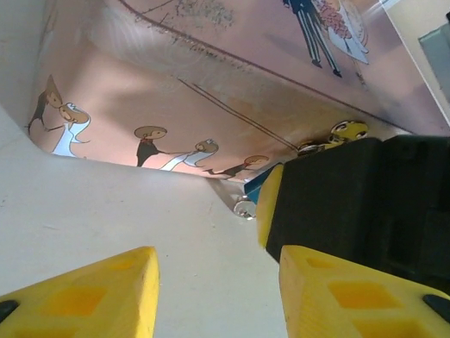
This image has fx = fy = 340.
Give the fingertip-relative position of the pink box @ (221, 44), gripper frame. (Unit: inches) Round it.
Expressed in the hand's own frame, the displacement to the pink box @ (221, 44) is 0 inches right, 2 inches up and 2 inches forward.
What's the distance from the claw tips to the padlock @ (249, 190) in inches? Round it.
The gap between the jaw tips and the padlock @ (249, 190) is about 4 inches.
